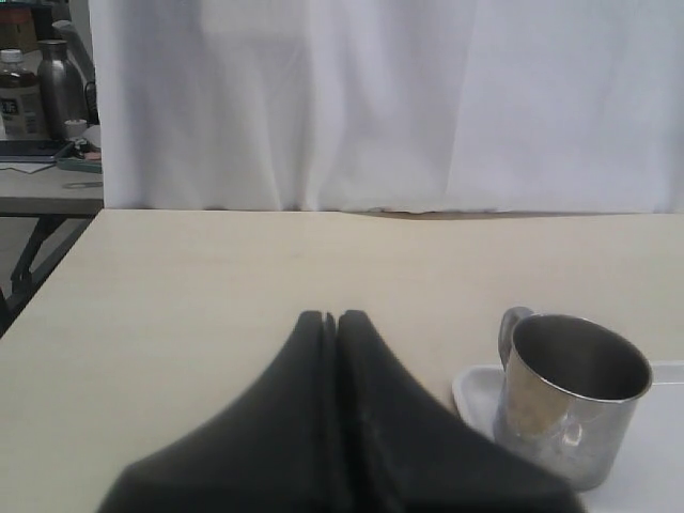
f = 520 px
What depth would a depth sensor at the camera report for point (28, 325)? In centimeters, please. Reply in plain English.
From the viewpoint of this photo, point (28, 325) is 46.5 cm away.
Could you estimate how far point (627, 242) is from the camera? In centimeters, please. Reply in plain English.
The camera is separated from point (627, 242) by 65.6 cm.
Depth of point (648, 383) from the viewer? In centimeters, please. Reply in plain English.
From the viewpoint of this photo, point (648, 383) is 30.6 cm away.
I need the actual distance from point (648, 383) to point (87, 382), not the on-screen one. In centimeters, please. Reply in plain English.
Point (87, 382) lies at a distance from point (648, 383) of about 38.3 cm.
Tell me how far into the scene point (364, 181) sits, measured from the camera. In centimeters, please. Reply in plain English.
The distance from the camera to point (364, 181) is 67.8 cm.
